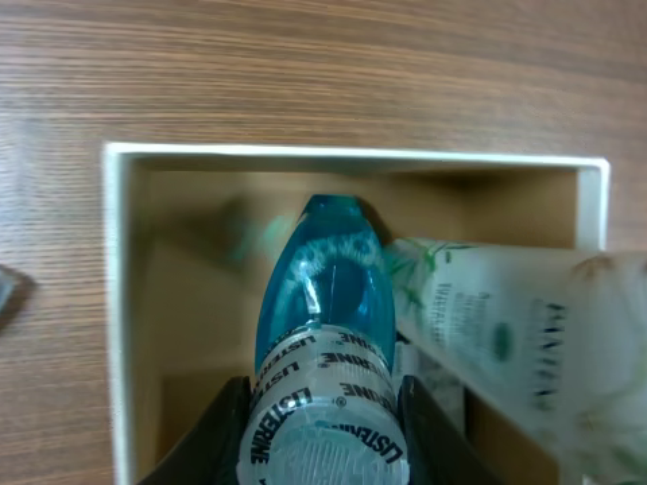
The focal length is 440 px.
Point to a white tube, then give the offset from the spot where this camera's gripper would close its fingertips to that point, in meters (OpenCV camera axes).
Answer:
(543, 336), offset (0.069, -0.005, 0.041)

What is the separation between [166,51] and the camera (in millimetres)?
223

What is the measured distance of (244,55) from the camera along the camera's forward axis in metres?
0.233

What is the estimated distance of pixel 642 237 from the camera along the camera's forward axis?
1.040 ft

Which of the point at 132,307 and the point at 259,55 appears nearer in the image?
the point at 132,307

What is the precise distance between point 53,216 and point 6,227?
0.070 feet

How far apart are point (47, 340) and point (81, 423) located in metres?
0.048

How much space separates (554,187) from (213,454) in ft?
0.625

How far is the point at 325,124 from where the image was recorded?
0.247 metres

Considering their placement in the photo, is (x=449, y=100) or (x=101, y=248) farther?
(x=449, y=100)

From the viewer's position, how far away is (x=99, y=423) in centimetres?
23.2

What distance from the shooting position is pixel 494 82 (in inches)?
10.72

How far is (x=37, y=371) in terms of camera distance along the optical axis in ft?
0.726

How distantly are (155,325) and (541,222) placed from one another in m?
0.202

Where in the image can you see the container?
(299, 159)

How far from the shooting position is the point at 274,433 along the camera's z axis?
79mm

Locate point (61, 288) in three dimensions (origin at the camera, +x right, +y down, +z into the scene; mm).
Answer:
(-132, 24, 221)

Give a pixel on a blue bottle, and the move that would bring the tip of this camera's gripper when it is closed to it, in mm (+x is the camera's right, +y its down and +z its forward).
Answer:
(326, 303), offset (1, -17, 26)

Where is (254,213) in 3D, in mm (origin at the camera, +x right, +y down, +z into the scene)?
(-38, -16, 240)

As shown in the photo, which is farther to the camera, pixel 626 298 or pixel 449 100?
pixel 449 100
